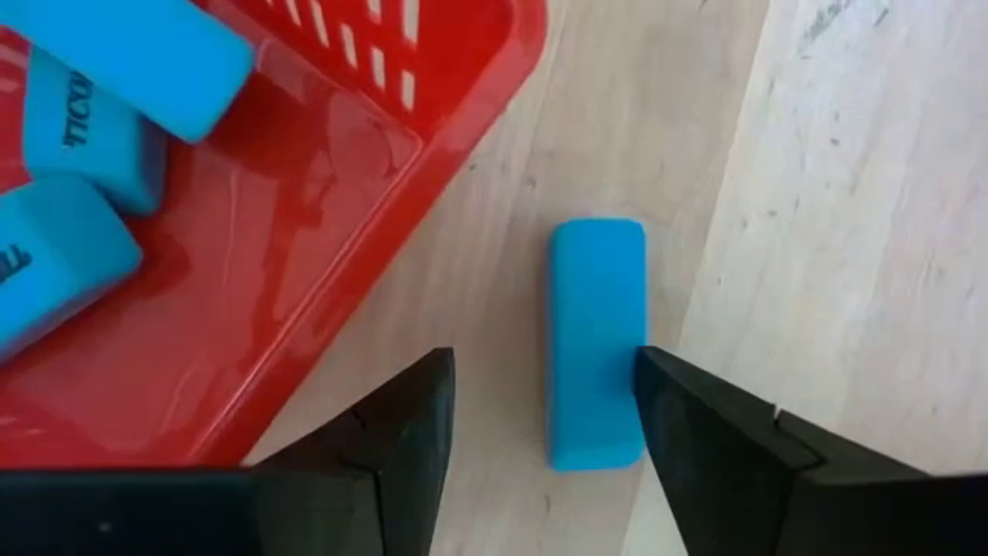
<question>To the gripper's fingertips, which is closer: the basket at [156, 385] or the blue eraser at [598, 277]? Return JSON.</question>
<answer>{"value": "blue eraser"}</answer>
<question>What horizontal direction, left or right, takes the blue eraser at [598, 277] to the light-blue eraser at [90, 138] in this picture? Return JSON.</question>
<answer>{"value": "left"}</answer>
<question>Should the gripper move down or up in the image if it needs to close in on the light-blue eraser at [90, 138]? Return JSON.</question>
<answer>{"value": "up"}</answer>
